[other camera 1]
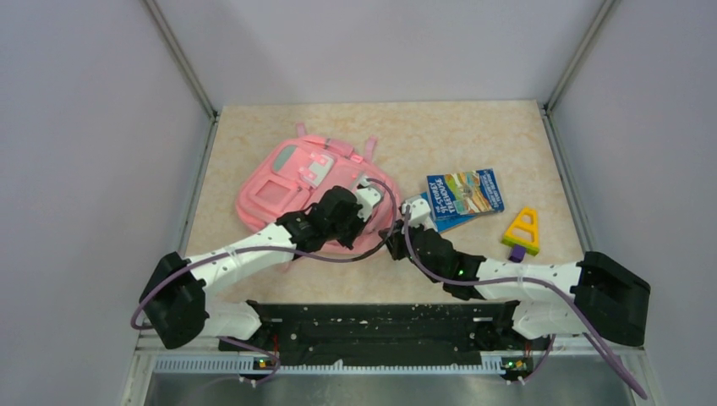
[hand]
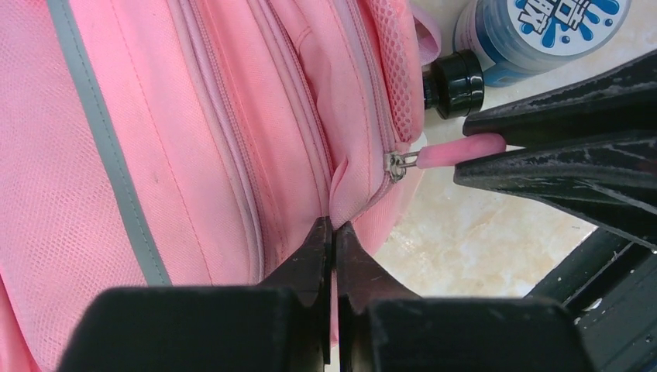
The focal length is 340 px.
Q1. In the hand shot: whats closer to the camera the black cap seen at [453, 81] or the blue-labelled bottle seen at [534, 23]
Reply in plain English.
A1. Of the blue-labelled bottle seen at [534, 23] and the black cap seen at [453, 81], the one nearer the lens is the blue-labelled bottle.

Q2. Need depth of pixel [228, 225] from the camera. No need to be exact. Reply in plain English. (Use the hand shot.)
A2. Looking through the camera, pixel [228, 225] is about 14 centimeters away.

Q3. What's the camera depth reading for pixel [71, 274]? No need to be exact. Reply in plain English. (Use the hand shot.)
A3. Relative to the camera, pixel [71, 274] sits at a depth of 16 centimeters.

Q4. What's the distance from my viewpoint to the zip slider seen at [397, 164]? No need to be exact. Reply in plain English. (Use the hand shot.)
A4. The zip slider seen at [397, 164] is at a depth of 14 centimeters.

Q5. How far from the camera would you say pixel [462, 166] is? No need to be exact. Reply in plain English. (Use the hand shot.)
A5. Pixel [462, 166] appears at a camera distance of 12 centimeters.

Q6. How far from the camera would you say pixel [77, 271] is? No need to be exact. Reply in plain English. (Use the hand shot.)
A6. From the lens, pixel [77, 271] is about 16 centimeters away.

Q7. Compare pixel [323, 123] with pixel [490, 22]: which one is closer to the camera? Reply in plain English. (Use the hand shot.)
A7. When pixel [323, 123] and pixel [490, 22] are compared by distance to the camera, the closer is pixel [323, 123].

